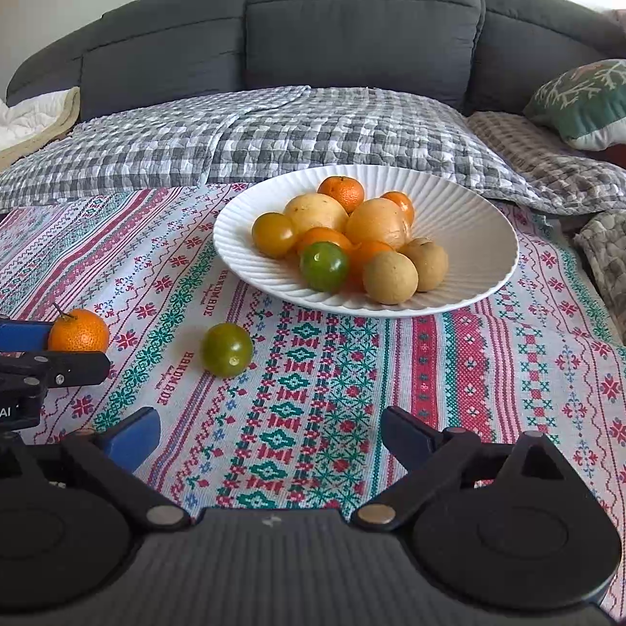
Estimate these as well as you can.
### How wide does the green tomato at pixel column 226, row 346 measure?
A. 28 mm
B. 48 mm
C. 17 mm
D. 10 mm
A.

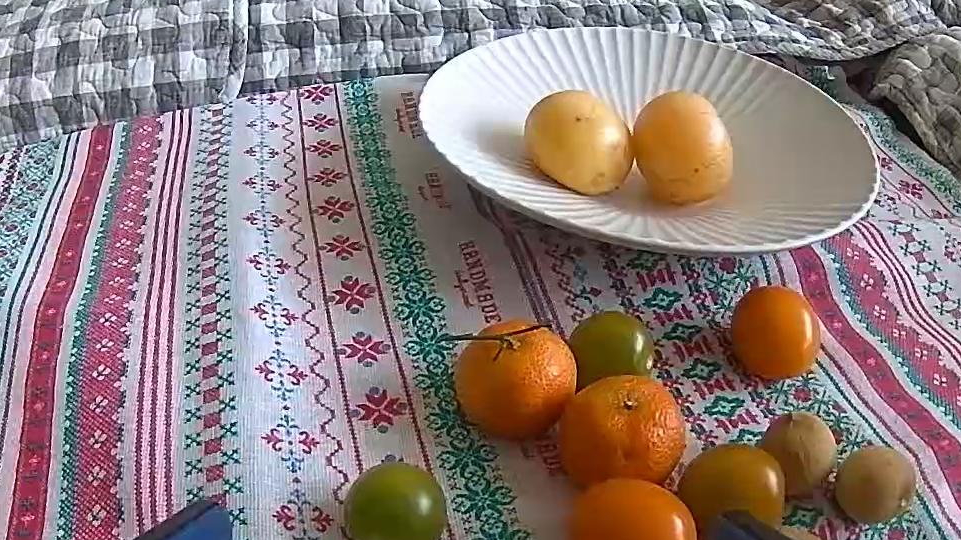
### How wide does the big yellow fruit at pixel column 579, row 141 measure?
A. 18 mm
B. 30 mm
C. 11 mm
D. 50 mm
D.

